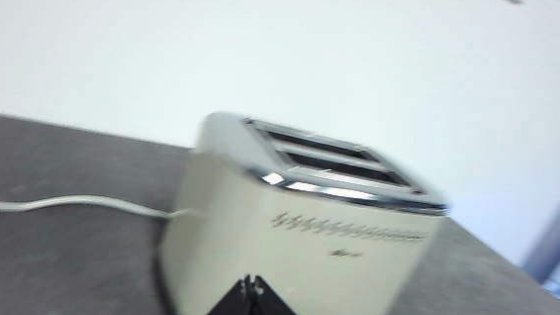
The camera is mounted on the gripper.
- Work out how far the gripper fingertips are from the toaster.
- 22.9 cm.
